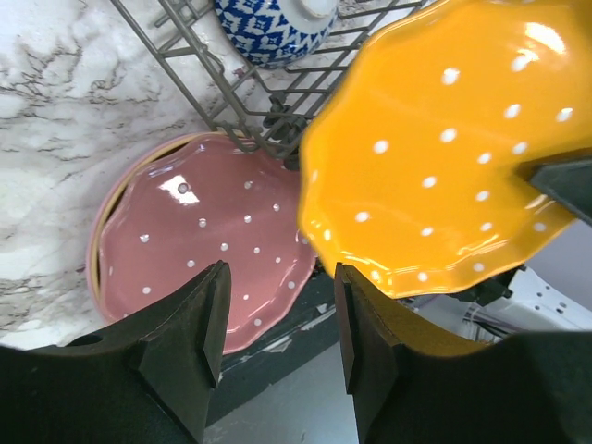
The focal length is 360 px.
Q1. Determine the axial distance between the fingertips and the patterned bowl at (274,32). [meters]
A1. 0.206 meters

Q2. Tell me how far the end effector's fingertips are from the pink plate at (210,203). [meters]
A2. 0.160 meters

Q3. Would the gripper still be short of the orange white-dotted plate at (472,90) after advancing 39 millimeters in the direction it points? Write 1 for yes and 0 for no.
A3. 1

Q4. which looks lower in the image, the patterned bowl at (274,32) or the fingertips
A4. the fingertips

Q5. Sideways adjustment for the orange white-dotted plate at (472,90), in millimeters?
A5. right 93 millimeters

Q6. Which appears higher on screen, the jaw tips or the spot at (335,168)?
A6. the spot at (335,168)

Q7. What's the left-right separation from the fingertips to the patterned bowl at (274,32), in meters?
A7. left 0.012 meters

